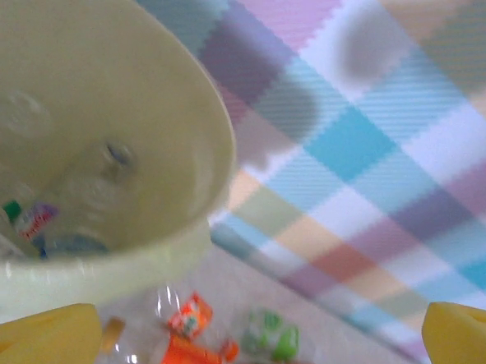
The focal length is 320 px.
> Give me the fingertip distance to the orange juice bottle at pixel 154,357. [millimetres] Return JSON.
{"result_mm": 348}
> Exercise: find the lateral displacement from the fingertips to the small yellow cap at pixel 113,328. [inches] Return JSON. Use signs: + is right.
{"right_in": -6.6}
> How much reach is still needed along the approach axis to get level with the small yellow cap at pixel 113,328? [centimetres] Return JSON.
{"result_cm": 20.1}
